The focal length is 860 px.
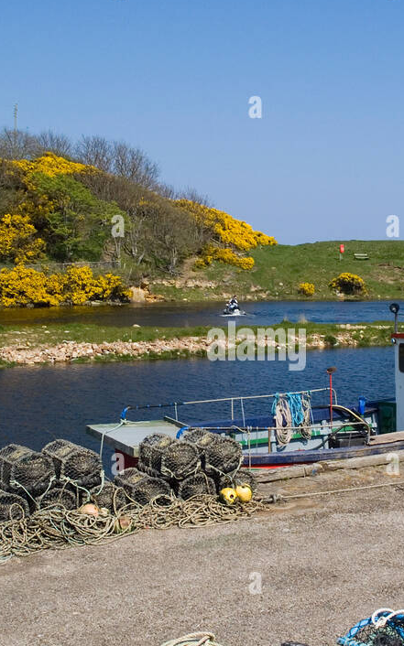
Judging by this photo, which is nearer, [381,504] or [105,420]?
[381,504]

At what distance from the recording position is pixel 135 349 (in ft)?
143

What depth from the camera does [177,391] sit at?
111 feet

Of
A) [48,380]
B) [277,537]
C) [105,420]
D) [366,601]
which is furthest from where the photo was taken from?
[48,380]

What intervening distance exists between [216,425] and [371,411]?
13.6 ft

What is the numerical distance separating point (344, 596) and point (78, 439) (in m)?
16.3

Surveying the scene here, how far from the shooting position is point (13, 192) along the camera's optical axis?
237ft

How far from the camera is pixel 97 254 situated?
2787 inches

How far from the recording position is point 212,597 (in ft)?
29.6

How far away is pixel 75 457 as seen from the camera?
11.8 metres

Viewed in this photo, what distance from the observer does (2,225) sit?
67852 millimetres

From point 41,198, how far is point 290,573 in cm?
6400

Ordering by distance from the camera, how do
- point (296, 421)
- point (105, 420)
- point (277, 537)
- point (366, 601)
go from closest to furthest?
point (366, 601)
point (277, 537)
point (296, 421)
point (105, 420)

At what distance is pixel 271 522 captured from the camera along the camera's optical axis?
1203cm

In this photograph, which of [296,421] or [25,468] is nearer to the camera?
[25,468]

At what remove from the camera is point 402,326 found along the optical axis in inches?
2270

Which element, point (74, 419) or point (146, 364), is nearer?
point (74, 419)

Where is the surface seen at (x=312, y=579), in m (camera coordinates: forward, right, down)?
(9.56, 1.25, 2.92)

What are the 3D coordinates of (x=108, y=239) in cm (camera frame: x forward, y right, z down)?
(7344, -776, -692)

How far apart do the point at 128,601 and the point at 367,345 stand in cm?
4140

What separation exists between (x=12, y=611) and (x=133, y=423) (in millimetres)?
9017

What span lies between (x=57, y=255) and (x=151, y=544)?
5969cm

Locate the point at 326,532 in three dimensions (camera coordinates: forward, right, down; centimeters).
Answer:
(1149, 169, 285)
